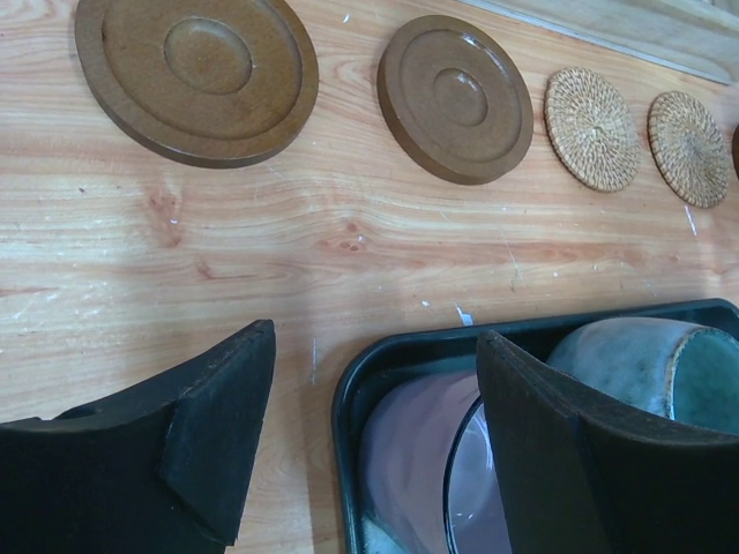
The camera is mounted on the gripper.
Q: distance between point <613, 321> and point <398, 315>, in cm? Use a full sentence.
Measured point to point, point <613, 321> and point <398, 315> are 12.0cm apart.

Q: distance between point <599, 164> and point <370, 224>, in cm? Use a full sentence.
Measured point to point, point <599, 164> and point <370, 224> are 19.3cm apart.

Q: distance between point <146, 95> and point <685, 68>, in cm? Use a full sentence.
Measured point to point, point <146, 95> and point <685, 68> are 45.3cm apart.

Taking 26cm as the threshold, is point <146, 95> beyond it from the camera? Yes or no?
No.

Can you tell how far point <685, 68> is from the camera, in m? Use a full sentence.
Seen from the camera, point <685, 68> lies at a depth of 0.408m.

